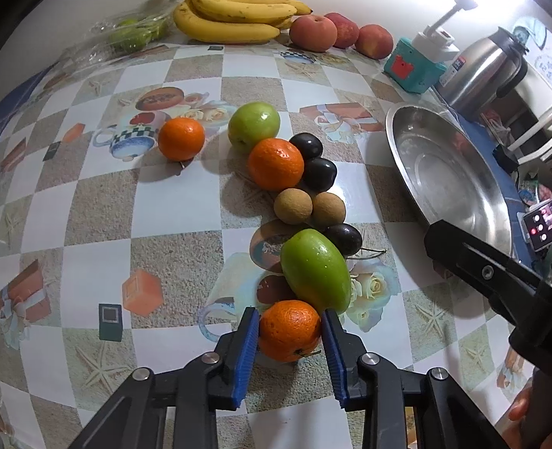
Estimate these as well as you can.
the spot at pixel column 139, row 78 z-depth (centimetres): 21.0
the spot at pixel column 291, row 401 z-depth (centimetres): 11.9
the spot at pixel column 154, row 301 z-depth (centimetres): 13.0
the spot at pixel column 380, row 117 z-depth (centimetres): 25.3
